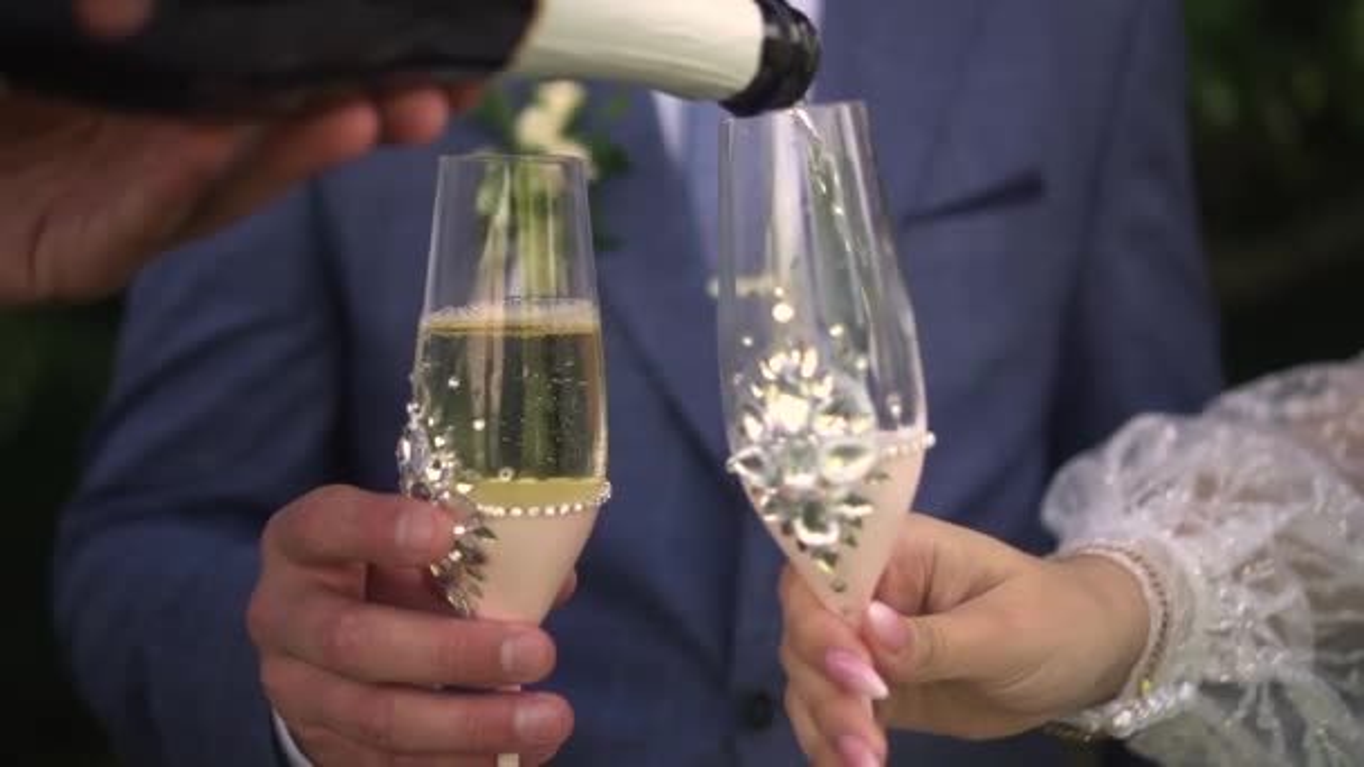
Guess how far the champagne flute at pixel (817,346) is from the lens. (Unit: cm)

Approx. 76.5 cm.

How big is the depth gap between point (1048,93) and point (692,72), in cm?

Approx. 39.1 cm.

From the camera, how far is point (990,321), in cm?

Approx. 110.9 cm.

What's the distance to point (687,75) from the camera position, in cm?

Approx. 73.8 cm.

